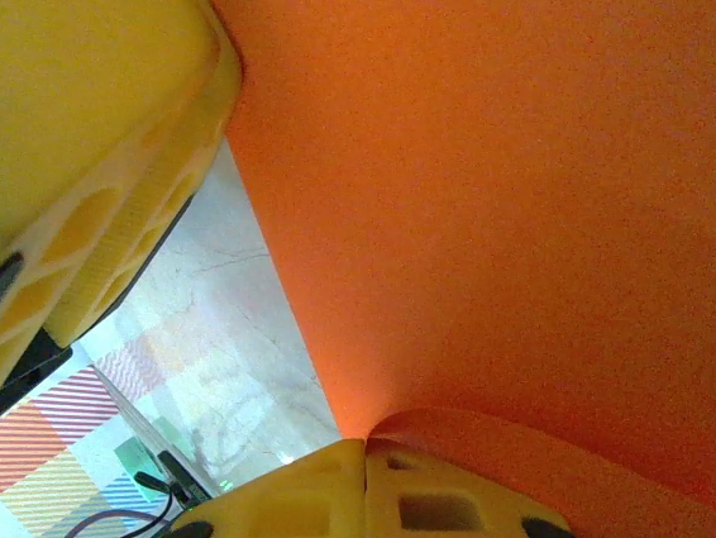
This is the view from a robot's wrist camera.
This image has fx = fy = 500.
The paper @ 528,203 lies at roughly 5cm from the camera.
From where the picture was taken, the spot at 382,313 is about 8cm away.
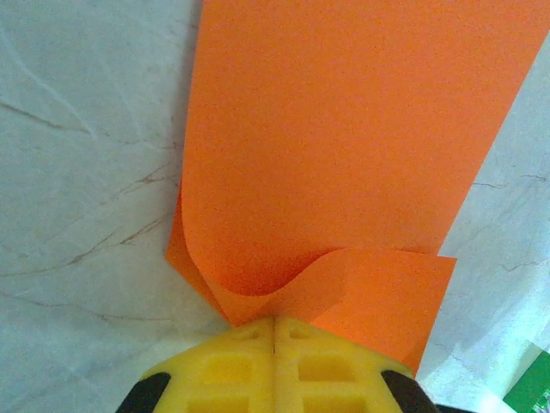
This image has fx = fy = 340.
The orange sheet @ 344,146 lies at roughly 8cm from the camera.
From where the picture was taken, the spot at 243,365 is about 7cm away.
